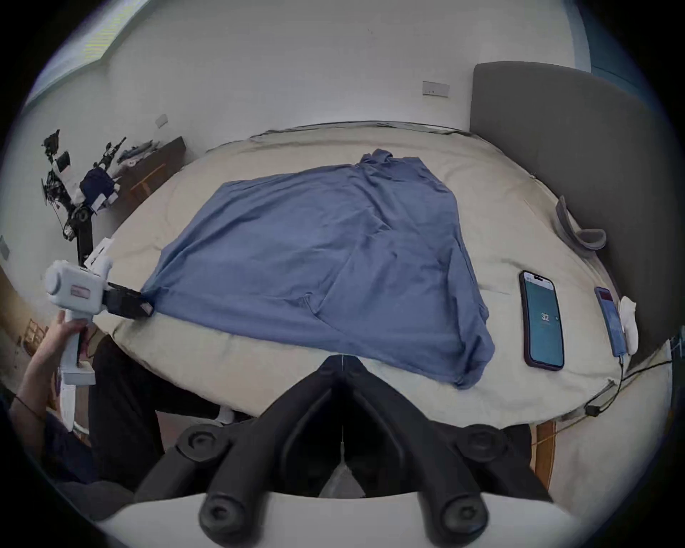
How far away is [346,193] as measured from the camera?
0.43m

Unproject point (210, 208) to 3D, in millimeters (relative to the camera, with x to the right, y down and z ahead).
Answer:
(-374, -187, 480)

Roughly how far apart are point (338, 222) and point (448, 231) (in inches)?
7.91

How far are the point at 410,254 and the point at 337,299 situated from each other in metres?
0.13

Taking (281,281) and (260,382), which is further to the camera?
(281,281)

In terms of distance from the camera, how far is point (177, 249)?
1.214ft

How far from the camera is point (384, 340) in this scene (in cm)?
22.4

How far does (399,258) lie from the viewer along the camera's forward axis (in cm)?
29.8

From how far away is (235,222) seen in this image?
0.41 m

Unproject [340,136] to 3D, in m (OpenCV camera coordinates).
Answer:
(-0.009, -0.607, 0.766)

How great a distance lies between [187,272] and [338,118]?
4.376 feet

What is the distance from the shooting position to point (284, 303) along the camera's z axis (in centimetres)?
27.0

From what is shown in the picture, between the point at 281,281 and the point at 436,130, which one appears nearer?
the point at 281,281

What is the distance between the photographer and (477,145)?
71.2 centimetres

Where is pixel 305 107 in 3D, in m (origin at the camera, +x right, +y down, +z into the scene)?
(-0.251, -1.122, 1.052)

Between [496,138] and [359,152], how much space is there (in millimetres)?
805

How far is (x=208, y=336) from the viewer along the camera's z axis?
0.796 feet

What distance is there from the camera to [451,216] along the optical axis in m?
0.35

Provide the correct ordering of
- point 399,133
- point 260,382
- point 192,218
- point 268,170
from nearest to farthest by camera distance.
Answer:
1. point 260,382
2. point 192,218
3. point 268,170
4. point 399,133

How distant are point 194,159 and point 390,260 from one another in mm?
2046

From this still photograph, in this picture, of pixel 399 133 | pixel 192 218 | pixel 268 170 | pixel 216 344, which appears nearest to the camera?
pixel 216 344

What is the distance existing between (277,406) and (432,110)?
61.56 inches

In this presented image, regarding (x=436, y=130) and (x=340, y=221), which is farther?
(x=436, y=130)
